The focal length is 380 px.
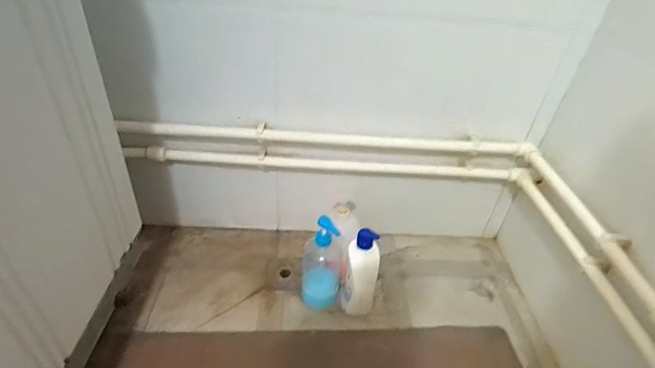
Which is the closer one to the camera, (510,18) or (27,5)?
(27,5)

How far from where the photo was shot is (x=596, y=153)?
31.28 inches

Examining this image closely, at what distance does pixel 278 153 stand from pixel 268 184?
0.102 m

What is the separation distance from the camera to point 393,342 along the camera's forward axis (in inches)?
31.81

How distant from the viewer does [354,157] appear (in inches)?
40.58

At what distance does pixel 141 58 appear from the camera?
76.0 centimetres

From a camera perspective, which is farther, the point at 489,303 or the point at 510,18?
the point at 489,303

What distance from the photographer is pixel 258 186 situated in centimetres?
102.6

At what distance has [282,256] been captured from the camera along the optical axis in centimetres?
108.9

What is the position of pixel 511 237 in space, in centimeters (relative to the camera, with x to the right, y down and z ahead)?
(51.5, 15.0, 107.1)

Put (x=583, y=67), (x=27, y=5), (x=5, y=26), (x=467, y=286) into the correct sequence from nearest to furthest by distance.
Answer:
1. (x=5, y=26)
2. (x=27, y=5)
3. (x=583, y=67)
4. (x=467, y=286)

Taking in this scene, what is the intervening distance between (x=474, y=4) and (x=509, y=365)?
0.809 meters

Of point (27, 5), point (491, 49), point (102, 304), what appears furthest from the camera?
point (491, 49)

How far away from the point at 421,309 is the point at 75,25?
0.904 metres

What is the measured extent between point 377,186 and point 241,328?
0.510m

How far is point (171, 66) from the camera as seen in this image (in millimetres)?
868

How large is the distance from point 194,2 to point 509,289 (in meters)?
1.047

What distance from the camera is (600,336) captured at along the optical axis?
2.707ft

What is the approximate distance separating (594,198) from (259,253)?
0.804 metres

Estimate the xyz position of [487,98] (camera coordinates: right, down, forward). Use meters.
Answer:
(0.394, -0.211, 0.948)

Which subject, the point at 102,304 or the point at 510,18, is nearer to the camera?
the point at 102,304

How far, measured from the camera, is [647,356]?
1.919 ft

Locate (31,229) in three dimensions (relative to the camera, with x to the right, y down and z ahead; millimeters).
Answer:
(-391, 60, 506)
